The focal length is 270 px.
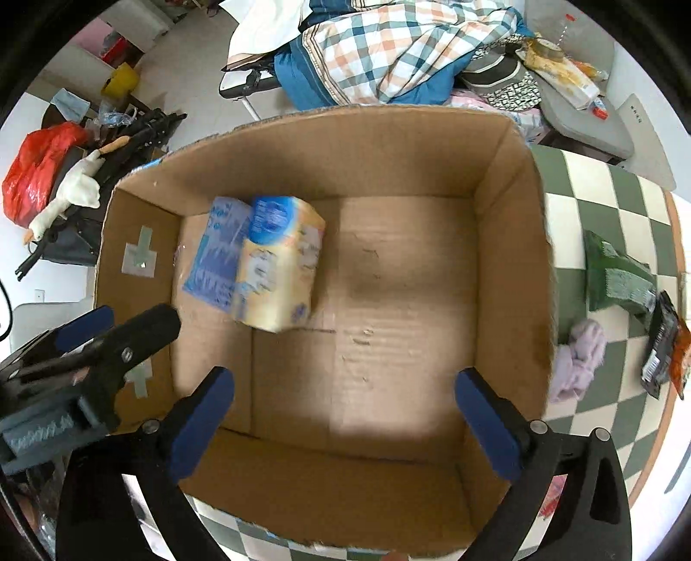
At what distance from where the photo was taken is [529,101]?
1.570 ft

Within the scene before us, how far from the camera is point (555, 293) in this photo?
95mm

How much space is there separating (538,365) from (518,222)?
80 mm

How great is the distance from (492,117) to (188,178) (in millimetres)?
230

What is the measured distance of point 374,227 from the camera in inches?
8.77

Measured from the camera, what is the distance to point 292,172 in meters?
0.190

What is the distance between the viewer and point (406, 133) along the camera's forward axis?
0.137 m

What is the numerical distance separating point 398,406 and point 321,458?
8.7cm

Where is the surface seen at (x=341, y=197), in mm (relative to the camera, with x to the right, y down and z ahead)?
(-2, -86, 230)

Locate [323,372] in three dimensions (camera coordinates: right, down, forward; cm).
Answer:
(-1.8, 6.9, 22.6)

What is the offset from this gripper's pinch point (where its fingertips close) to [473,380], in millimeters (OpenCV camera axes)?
(50, -2, -37)

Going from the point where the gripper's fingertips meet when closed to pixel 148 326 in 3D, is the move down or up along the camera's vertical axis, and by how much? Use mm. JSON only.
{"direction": "up", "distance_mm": 22}

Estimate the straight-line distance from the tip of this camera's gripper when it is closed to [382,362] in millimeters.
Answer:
94

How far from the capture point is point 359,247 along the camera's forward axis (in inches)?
8.84

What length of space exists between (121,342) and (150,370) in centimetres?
21.4

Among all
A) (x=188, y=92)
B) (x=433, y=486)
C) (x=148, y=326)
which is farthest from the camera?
(x=188, y=92)

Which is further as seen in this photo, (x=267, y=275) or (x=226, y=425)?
(x=226, y=425)

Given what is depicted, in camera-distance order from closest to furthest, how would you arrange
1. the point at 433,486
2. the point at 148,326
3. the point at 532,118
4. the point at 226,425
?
the point at 148,326
the point at 433,486
the point at 226,425
the point at 532,118

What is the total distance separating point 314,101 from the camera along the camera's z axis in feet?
2.211

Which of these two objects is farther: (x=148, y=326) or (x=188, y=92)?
(x=188, y=92)

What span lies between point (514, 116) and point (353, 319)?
2.631 feet

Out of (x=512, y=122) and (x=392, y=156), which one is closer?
(x=512, y=122)

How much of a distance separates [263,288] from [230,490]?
6.16 inches

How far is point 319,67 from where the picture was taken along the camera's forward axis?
538 millimetres

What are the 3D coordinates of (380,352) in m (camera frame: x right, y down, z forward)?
(0.031, 0.049, 0.217)

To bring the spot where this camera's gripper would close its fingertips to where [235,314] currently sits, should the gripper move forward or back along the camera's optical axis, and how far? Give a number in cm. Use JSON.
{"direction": "forward", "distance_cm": 5.3}

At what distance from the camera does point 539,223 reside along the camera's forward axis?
102 millimetres
